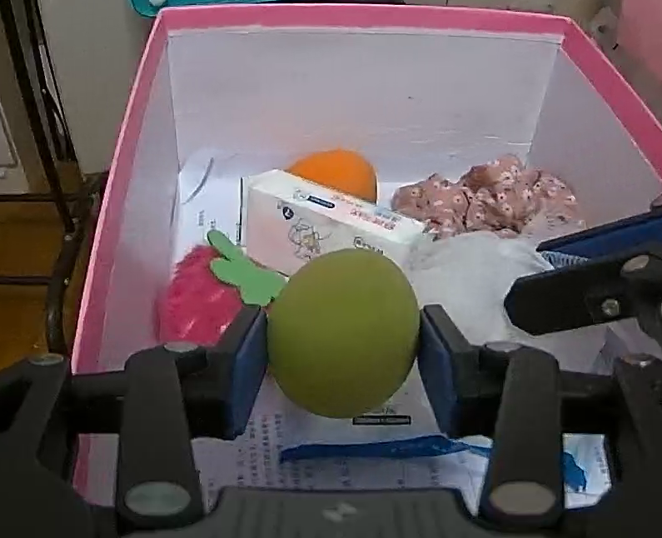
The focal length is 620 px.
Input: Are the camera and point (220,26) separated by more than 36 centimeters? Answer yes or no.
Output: No.
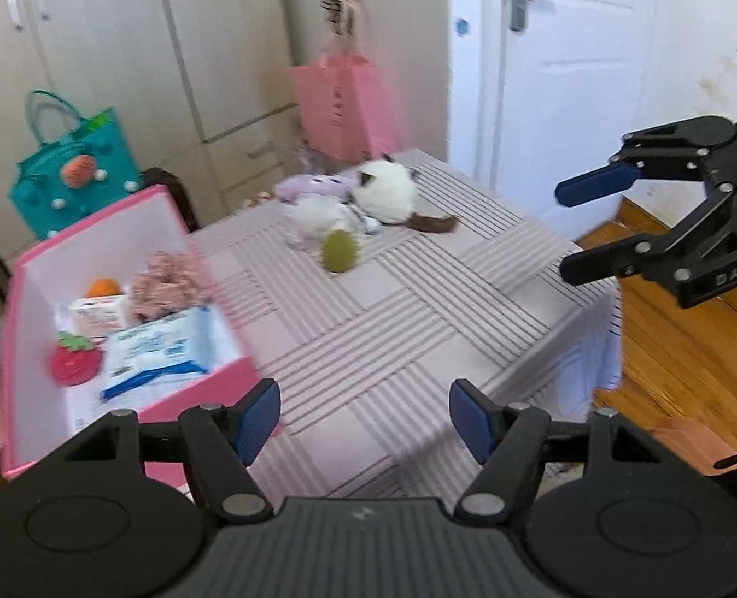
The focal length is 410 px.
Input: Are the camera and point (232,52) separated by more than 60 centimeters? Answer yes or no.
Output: Yes.
